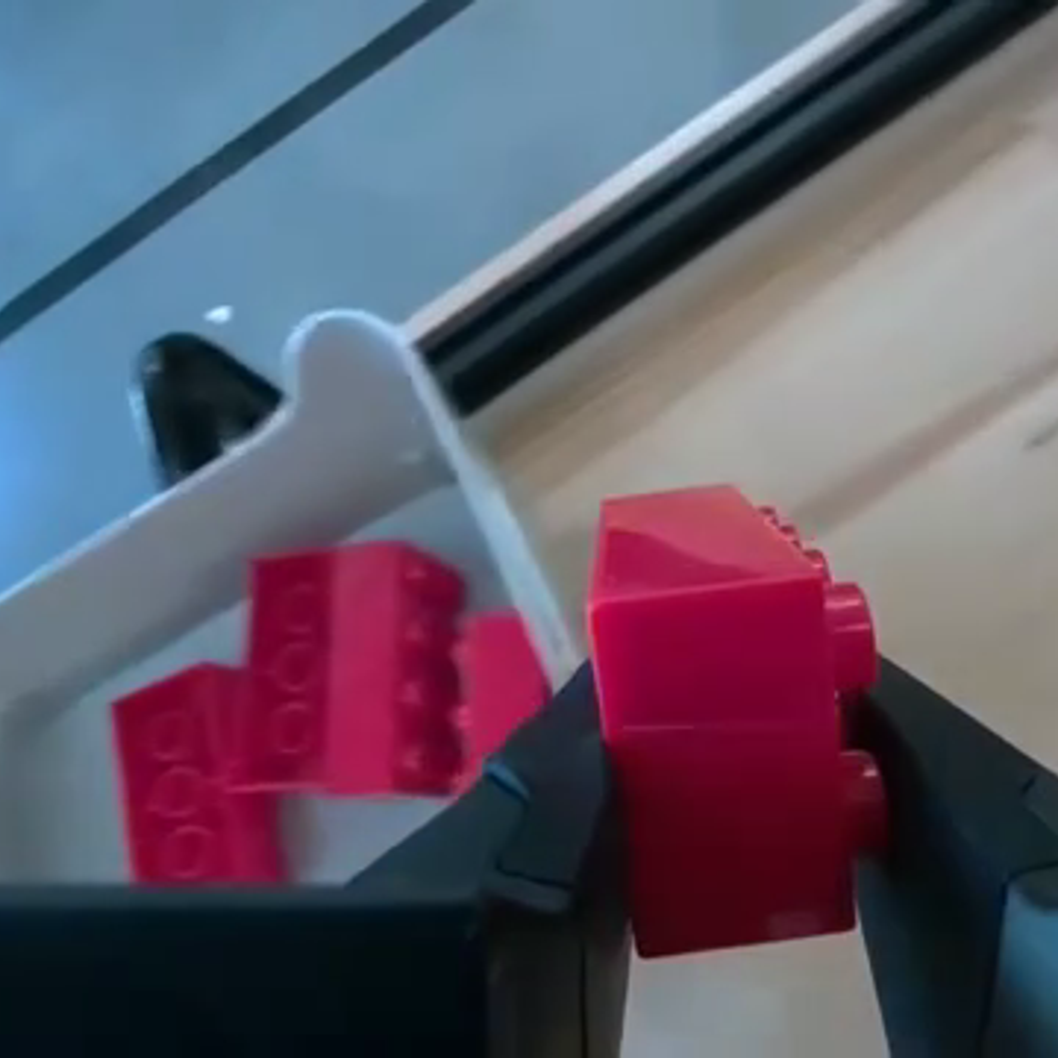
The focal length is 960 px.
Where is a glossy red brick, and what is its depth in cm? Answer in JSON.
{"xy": [721, 721], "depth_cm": 8.5}
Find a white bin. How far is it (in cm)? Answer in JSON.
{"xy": [368, 398], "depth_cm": 24.2}
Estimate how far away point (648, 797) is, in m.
0.09
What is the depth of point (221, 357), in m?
0.32
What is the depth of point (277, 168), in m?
1.61
